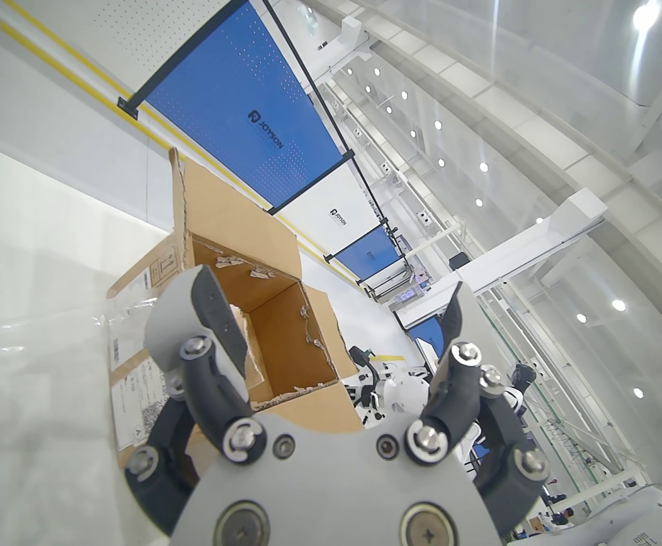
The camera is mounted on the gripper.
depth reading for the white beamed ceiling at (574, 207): 5.5 meters
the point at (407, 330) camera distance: 7.1 meters
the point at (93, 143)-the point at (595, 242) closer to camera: The point at (93, 143)
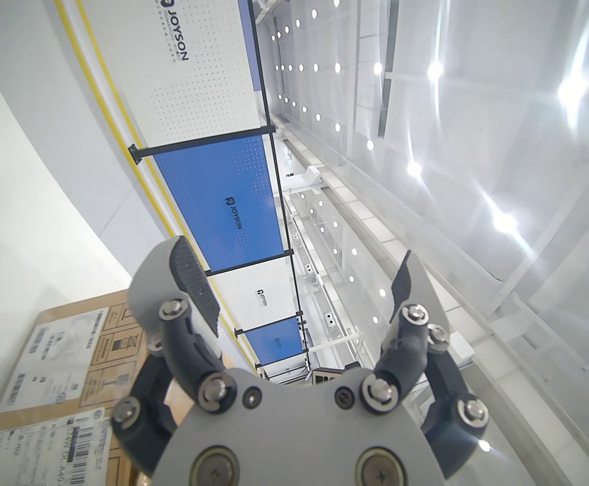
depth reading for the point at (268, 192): 2.3 meters
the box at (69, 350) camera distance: 0.2 meters
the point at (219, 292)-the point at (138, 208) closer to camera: The point at (138, 208)
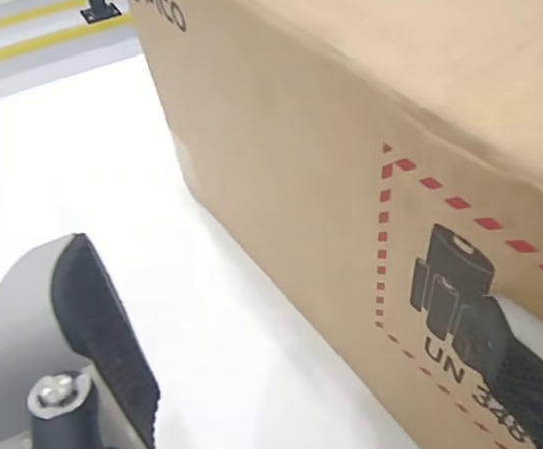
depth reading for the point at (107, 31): 1.9 meters
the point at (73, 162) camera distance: 0.4 meters
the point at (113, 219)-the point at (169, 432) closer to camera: The point at (169, 432)
